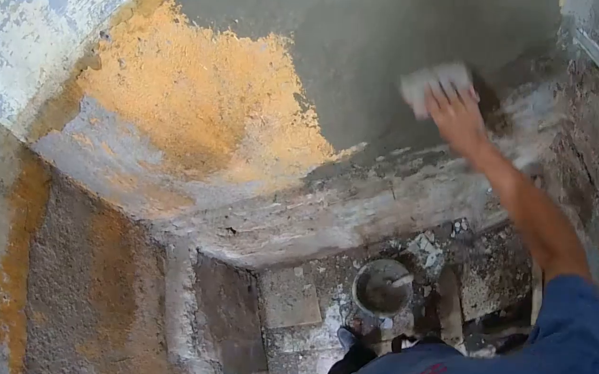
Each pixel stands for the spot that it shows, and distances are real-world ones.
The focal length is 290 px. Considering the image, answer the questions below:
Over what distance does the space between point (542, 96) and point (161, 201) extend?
1374 millimetres

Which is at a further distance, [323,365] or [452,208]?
[323,365]

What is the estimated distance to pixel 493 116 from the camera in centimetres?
72.0

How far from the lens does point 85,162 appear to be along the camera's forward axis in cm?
76.9

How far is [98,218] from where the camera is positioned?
921 millimetres

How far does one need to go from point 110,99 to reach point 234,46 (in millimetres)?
342

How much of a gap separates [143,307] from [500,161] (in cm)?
126.9

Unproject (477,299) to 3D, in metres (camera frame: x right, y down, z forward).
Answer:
(0.839, 0.573, 1.158)

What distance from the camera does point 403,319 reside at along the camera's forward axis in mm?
1291

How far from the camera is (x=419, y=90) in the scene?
0.539 m

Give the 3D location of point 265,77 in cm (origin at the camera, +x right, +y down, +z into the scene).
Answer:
(-7.4, -22.6, 58.1)

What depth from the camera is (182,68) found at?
0.535 m

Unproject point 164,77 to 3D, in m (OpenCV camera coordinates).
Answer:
(-0.295, -0.223, 0.545)

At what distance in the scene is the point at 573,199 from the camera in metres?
0.729

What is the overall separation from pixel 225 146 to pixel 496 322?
1422mm

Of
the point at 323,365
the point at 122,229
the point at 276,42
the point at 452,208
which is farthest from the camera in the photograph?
the point at 323,365

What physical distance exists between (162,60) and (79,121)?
0.348 metres

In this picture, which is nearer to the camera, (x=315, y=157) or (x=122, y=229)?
(x=315, y=157)

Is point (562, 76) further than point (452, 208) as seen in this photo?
No

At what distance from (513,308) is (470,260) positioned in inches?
14.10

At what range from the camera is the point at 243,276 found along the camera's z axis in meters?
1.591

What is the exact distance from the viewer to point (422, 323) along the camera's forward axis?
124.9cm

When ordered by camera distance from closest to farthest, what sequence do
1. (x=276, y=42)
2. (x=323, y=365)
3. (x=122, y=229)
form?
1. (x=276, y=42)
2. (x=122, y=229)
3. (x=323, y=365)
